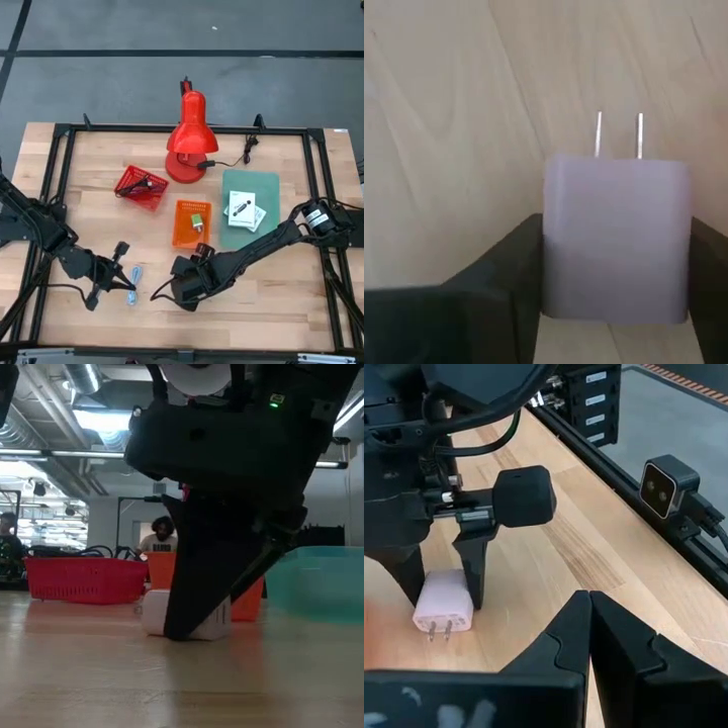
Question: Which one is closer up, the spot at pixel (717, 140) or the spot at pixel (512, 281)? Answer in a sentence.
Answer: Between the spot at pixel (717, 140) and the spot at pixel (512, 281), the one closer to the camera is the spot at pixel (512, 281).

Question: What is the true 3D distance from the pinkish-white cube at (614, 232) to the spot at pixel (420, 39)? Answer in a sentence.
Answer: The pinkish-white cube at (614, 232) and the spot at pixel (420, 39) sit about 8.7 cm from each other.

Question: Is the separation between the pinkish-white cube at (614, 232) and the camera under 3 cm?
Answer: no

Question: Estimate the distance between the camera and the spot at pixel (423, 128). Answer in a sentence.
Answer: Measured from the camera, the spot at pixel (423, 128) is 10.9 cm away.

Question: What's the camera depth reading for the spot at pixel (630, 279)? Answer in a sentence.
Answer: The range from the camera to the spot at pixel (630, 279) is 7.9 cm.

